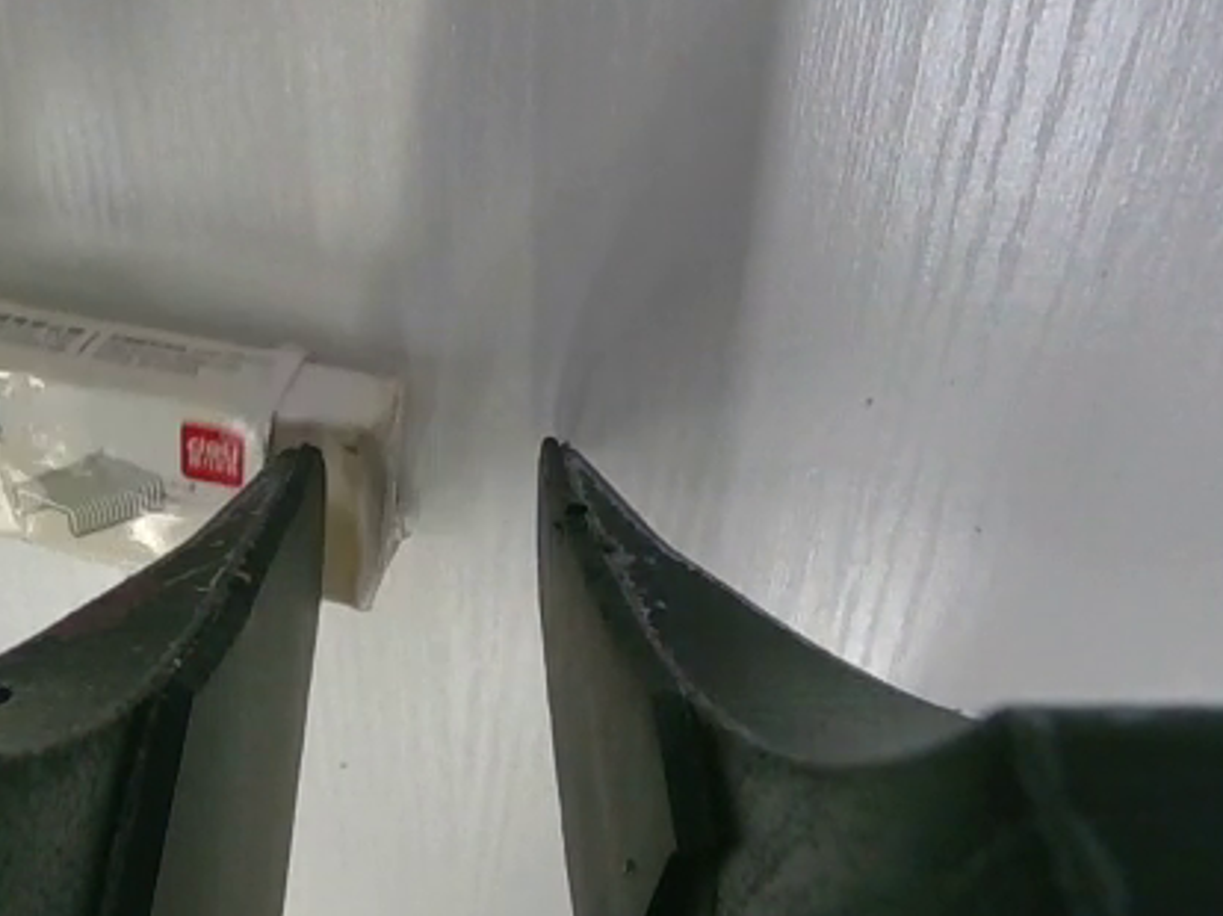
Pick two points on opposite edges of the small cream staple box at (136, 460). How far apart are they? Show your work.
Physical size ≈ 3.2 cm
Edge pixels: (119, 564), (158, 331)
Size in pixels = sqrt((158 - 119)^2 + (564 - 331)^2) = 236 px
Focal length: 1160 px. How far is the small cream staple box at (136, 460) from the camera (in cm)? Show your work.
Distance = focal length * physical size / size in pixels = 1160 * 3.2 / 236 = 15.7 cm
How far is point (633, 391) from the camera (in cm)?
14.6
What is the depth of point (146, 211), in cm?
14.9
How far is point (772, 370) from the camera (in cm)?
14.0
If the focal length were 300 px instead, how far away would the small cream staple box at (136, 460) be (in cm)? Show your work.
Distance = focal length * physical size / size in pixels = 300 * 3.2 / 236 = 4.1 cm
